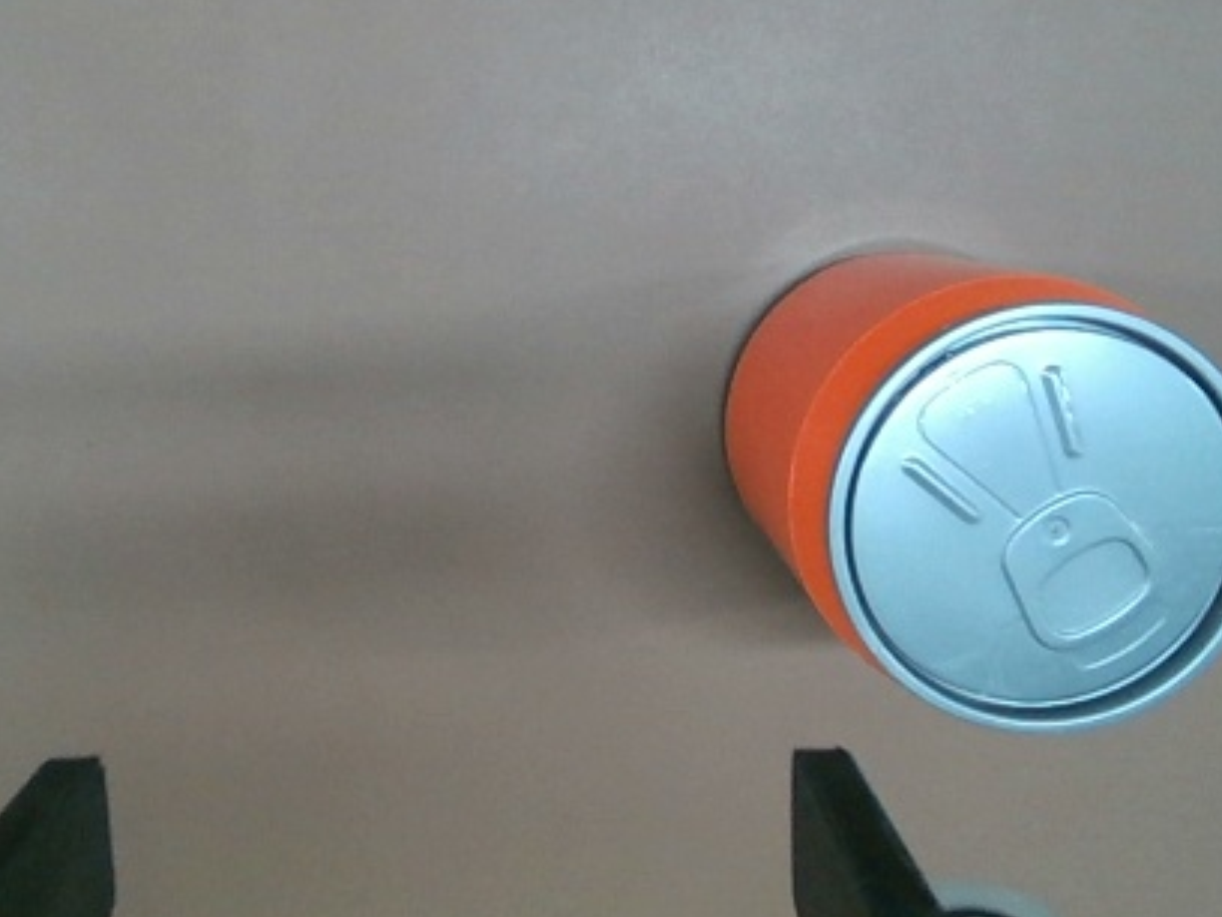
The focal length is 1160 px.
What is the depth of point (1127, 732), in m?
0.647
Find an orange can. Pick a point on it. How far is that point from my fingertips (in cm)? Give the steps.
Where the fingertips would meet: pixel (452, 768), depth ≈ 16.4 cm
Orange can: pixel (1010, 483), depth ≈ 43.3 cm
Forward = object depth - fingertip depth = 43.3 - 16.4 = 26.9 cm
Right of the fingertips ≈ 19.2 cm
Down from the fingertips ≈ -0.8 cm
Total distance = √(forward² + right² + down²) = √(26.9² + 19.2² + (-0.8)²) = 33.1 cm
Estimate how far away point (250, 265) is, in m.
0.628
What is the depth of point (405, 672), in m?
0.655
